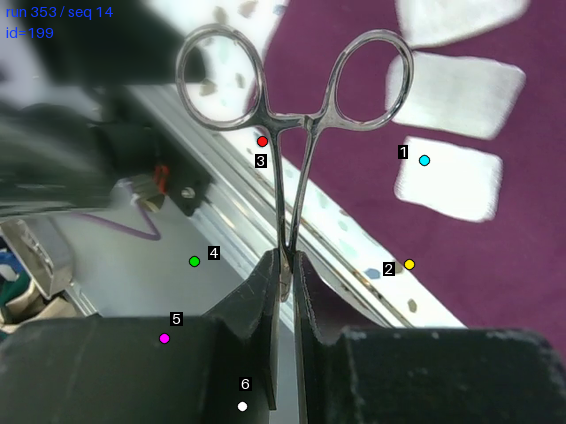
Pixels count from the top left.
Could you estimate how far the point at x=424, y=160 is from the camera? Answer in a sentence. It's roughly 0.251m from the lens.
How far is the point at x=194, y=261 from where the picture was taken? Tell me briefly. Roughly 0.462m.
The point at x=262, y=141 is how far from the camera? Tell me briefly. Depth: 0.338m.
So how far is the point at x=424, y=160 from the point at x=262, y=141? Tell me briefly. Estimated: 0.155m.
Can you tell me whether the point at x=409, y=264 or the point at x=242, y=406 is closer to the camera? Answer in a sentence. The nearer one is the point at x=242, y=406.
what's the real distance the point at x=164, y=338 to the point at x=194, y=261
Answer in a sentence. They're about 0.447m apart.
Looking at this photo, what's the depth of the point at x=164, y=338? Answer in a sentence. It's about 0.033m away.
